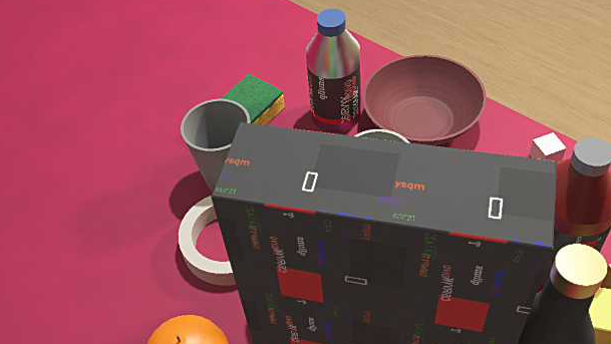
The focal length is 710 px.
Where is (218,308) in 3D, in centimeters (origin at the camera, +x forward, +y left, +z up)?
(71.5, 8.8, -13.8)

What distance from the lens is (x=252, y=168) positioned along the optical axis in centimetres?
40.6

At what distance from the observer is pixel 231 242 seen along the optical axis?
1.410 feet

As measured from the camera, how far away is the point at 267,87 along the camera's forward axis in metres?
0.867

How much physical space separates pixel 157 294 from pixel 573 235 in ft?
1.318

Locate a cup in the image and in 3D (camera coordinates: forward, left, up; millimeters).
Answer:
(212, 132), at (801, 105, 44)

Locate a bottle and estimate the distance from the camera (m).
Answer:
(334,74), 0.780 m

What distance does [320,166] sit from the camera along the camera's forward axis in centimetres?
40.3

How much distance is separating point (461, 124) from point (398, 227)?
0.478 metres

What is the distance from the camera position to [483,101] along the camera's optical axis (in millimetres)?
810

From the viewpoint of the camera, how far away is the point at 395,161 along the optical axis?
40.2 centimetres

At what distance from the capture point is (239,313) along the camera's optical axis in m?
0.710

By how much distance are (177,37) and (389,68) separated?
0.310 meters

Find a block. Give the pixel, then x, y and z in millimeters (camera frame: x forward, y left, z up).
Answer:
(548, 148), at (784, -258, 24)

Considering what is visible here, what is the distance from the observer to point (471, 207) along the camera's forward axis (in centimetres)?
37.9

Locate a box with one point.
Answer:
[384,274]

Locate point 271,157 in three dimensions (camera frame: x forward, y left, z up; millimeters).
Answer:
(410, 20, 8)
